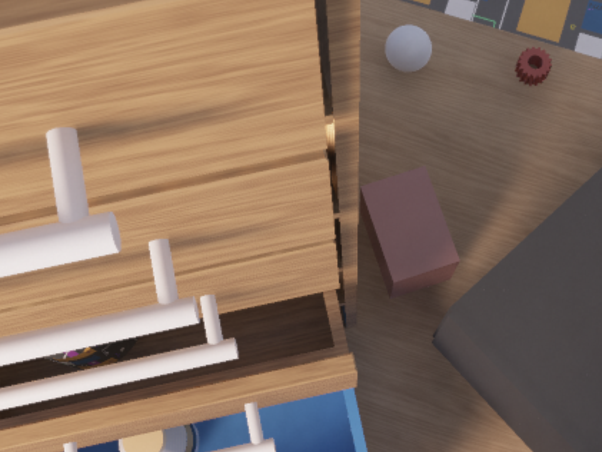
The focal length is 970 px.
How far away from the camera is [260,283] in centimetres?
51.9

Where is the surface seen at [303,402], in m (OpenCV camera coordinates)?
(0.003, 0.149, 0.829)

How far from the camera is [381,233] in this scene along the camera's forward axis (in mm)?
788

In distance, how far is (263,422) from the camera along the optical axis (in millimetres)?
826

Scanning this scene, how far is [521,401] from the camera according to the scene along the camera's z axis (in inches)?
27.39

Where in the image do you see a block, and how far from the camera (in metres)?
(408,232), 0.788 metres

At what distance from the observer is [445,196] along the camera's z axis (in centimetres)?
87.6

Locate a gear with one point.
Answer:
(538,62)

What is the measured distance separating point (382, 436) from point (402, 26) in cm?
36.6

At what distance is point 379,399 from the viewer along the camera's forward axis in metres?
0.837

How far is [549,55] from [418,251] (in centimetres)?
25.8

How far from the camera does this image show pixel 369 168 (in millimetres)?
886

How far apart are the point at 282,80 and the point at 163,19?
0.053 m

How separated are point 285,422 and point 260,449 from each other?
19.9cm

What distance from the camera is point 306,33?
0.234 meters

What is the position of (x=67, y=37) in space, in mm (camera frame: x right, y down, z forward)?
(-50, -41, 213)
